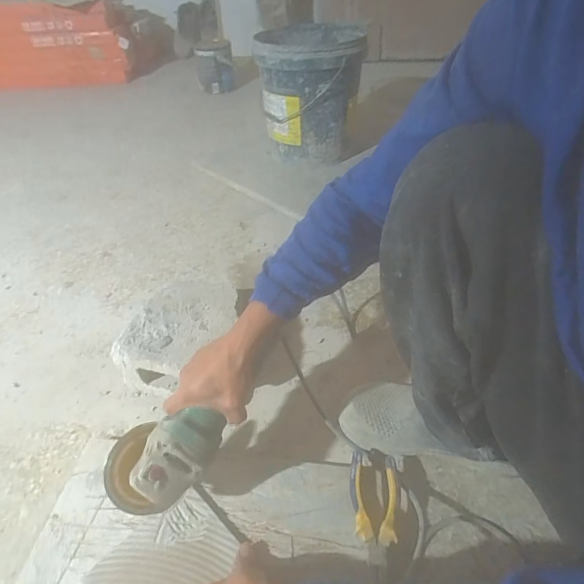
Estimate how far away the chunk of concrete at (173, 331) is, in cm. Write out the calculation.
Endpoints: (225, 285), (131, 389)
True size ≈ 24.4 cm
Size in the image = √((225 − 131)² + (389 − 285)²) = 140 px
Focal length ≈ 400 px
Distance = focal length × true size / size in the image = 400 × 24.4 / 140 = 69.7 cm
